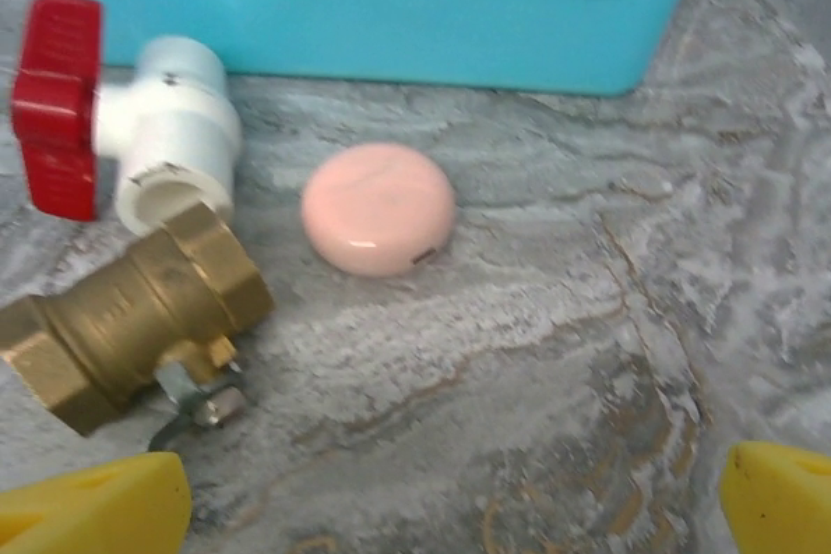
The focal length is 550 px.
**Quick one: gripper-relative move to the pink disc, all three components? A rough figure will do.**
Left: 22mm, up: 17mm, forward: 89mm

**State the lateral offset of the brass fitting with respect to the gripper tips. A rough figure will do.**
Left: 78mm

**camera image wise should i go up or down to be aiming at the red handle**
Up

**Robot, how far up or down in your own frame do you need to shift to line up with the brass fitting? A rough figure will do.**
Up: 6mm

**Camera distance of the red handle? A rough figure will do.**
158mm

**Report the depth value at the brass fitting. A rough figure will do.**
130mm

**Camera view: the red handle left or right of the gripper?**
Left

